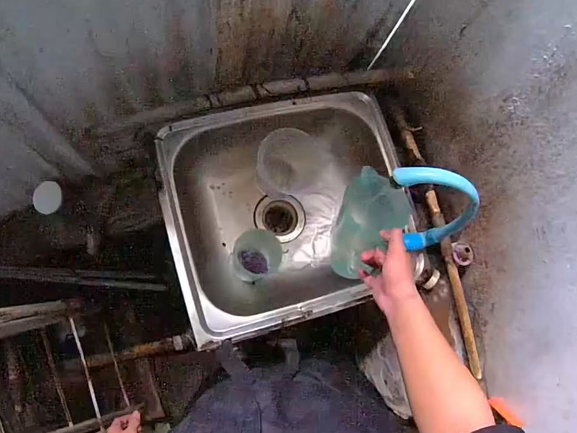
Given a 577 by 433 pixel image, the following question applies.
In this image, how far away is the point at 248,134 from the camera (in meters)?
0.782

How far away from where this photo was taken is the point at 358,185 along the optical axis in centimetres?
62.5

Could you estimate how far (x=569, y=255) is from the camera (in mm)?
473

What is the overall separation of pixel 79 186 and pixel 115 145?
0.556 feet

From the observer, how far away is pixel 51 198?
0.874 metres

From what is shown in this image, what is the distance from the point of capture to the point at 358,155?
0.824 metres

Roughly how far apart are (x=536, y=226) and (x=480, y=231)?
0.158 m

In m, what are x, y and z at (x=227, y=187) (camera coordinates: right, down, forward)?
(-0.129, -0.063, 0.799)

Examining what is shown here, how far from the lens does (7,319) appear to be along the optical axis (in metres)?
0.554

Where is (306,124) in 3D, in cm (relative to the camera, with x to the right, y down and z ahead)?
(4.0, -19.3, 77.9)

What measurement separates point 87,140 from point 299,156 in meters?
0.505

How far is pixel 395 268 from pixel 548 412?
447mm

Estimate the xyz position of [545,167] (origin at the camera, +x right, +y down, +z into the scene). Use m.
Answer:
(0.413, -0.092, 0.502)

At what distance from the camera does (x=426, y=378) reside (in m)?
0.417

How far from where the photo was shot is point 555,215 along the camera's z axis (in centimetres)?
49.6

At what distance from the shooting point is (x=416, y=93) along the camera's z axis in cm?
77.0
